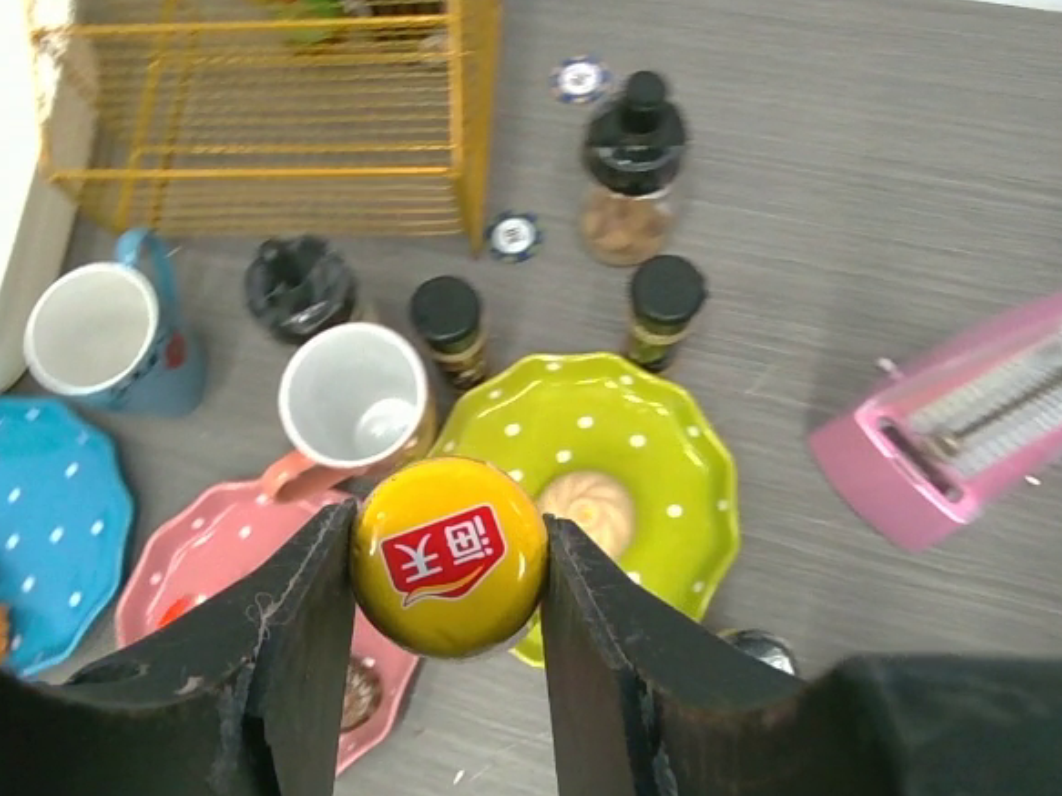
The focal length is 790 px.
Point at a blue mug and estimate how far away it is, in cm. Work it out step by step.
Location: (124, 330)
Edge pixels: (83, 266), (133, 412)
Span in the image = sqrt((133 - 83)^2 + (412 - 266)^2) = 154 px
Real span ≈ 9.3 cm
Depth = focal length * real span / span in the image = 790 * 9.3 / 154 = 47.7 cm
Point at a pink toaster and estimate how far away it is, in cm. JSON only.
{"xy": [979, 412], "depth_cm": 36.9}
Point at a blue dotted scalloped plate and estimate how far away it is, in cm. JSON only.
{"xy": [8, 485], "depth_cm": 55.0}
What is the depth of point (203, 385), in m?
0.552
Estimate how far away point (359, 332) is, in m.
0.441
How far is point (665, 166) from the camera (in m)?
0.441
